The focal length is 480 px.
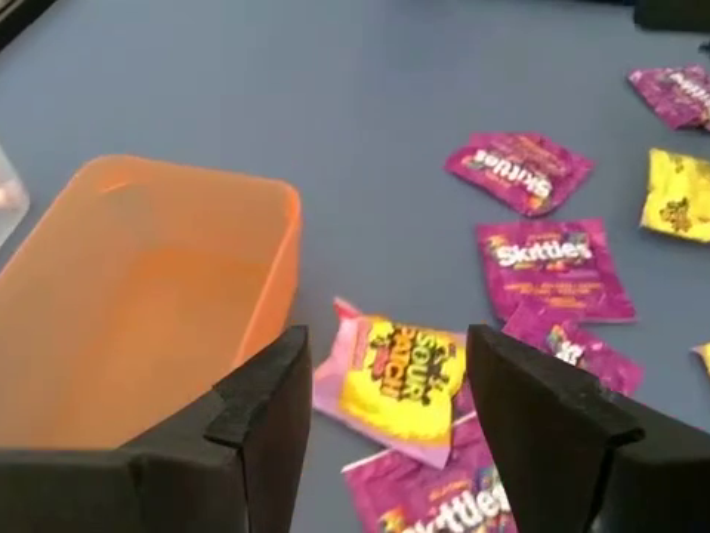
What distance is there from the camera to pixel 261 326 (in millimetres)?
212

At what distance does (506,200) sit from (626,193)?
0.278 ft

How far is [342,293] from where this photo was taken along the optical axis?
0.287m

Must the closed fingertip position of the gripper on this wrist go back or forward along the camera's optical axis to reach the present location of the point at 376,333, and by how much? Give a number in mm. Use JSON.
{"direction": "forward", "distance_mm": 132}

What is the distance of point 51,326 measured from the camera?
24.4 cm

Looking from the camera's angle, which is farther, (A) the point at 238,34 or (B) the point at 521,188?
(A) the point at 238,34

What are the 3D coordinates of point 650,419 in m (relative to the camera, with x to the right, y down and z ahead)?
(0.039, 0.020, 0.064)

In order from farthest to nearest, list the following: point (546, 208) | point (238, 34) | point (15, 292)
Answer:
point (238, 34) → point (546, 208) → point (15, 292)

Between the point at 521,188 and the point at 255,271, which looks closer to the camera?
the point at 255,271

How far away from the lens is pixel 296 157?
1.158 ft

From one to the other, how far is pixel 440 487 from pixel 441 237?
152 millimetres

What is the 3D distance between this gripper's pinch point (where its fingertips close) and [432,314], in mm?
174

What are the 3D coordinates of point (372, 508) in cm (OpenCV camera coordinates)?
(0.8, 11.2, 22.0)

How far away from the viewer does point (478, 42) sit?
43.4cm

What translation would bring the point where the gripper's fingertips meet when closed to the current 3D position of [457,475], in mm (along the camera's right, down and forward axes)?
(41, 78, 113)

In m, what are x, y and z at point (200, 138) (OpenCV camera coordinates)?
(-0.119, -0.098, 0.366)

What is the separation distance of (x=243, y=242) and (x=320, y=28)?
270 millimetres

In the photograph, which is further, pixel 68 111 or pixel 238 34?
pixel 238 34

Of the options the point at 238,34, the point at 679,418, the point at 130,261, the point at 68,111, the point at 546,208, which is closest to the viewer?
the point at 679,418

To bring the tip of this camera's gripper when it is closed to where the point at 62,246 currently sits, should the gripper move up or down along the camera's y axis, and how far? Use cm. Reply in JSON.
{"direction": "up", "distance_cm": 3.0}

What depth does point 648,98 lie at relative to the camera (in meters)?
0.385

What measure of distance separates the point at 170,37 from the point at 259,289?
301mm

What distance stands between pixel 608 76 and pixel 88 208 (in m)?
0.408

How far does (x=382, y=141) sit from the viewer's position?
1.189 feet

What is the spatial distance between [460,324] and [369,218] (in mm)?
94

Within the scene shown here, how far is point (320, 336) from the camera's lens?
27.1 cm

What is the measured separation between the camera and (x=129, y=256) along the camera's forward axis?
0.958 ft
